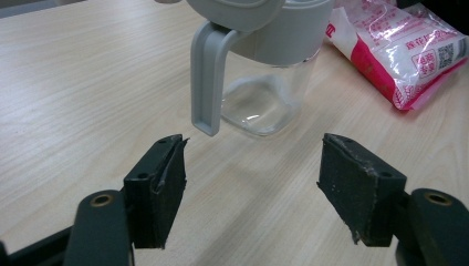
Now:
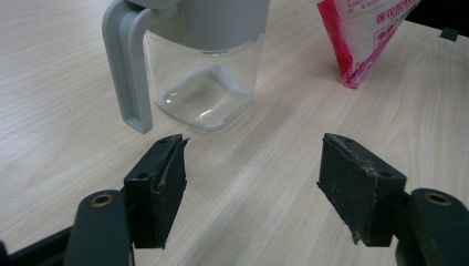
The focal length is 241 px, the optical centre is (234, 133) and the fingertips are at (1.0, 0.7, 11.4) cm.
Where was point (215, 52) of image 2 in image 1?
[276, 66]
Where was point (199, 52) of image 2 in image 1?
[263, 65]
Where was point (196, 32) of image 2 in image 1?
[265, 49]
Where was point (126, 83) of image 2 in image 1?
[203, 92]
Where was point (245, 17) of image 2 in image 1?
[307, 37]
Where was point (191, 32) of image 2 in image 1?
[262, 49]
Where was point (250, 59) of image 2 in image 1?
[304, 72]
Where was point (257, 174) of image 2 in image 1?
[309, 177]
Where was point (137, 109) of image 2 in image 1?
[210, 114]
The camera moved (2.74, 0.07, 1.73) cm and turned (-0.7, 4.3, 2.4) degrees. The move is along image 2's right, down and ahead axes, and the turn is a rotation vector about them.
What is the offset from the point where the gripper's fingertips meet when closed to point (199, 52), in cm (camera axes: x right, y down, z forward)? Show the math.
Match in image 1: (263, 65)
Lens distortion: small
Without the rotation = (263, 65) rotated by (0.7, -4.3, -2.4) degrees = (242, 61)
Parallax in x = 242 - 199 = 43 px
Pixels from centre = 242 - 234 = 8 px
Depth = (focal length × move right - pixels from centre × move ahead) / parallax = (241 × 2.74 - 8 × 1.73) / 43 = (660.34 - 13.84) / 43 = 646.5 / 43 = 15.0 cm
Right of the camera = (x - centre x) × depth / focal length = (199 - 234) × 15.0 / 241 = -2.2 cm
Down from the camera = (y - centre y) × depth / focal length = (52 - 133) × 15.0 / 241 = -5.0 cm
From the fingertips = (right, down, depth) - fingertips = (-2.2, -5.0, 15.0) - (1.0, 0.7, 11.4) = (-3.2, -5.7, 3.6) cm
Between the fingers? no
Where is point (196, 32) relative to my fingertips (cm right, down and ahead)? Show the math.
Match in image 1: (265, 49)
Lens distortion: small
Without the rotation = (265, 49) rotated by (0.7, -4.3, -2.4) degrees = (243, 45)
Parallax in x = 243 - 196 = 47 px
Pixels from centre = 243 - 234 = 9 px
Depth = (focal length × move right - pixels from centre × move ahead) / parallax = (241 × 2.74 - 9 × 1.73) / 47 = (660.34 - 15.57) / 47 = 644.77 / 47 = 13.7 cm
Right of the camera = (x - centre x) × depth / focal length = (196 - 234) × 13.7 / 241 = -2.2 cm
Down from the camera = (y - centre y) × depth / focal length = (32 - 133) × 13.7 / 241 = -5.7 cm
From the fingertips = (right, down, depth) - fingertips = (-2.2, -5.7, 13.7) - (1.0, 0.7, 11.4) = (-3.2, -6.4, 2.3) cm
Between the fingers? no
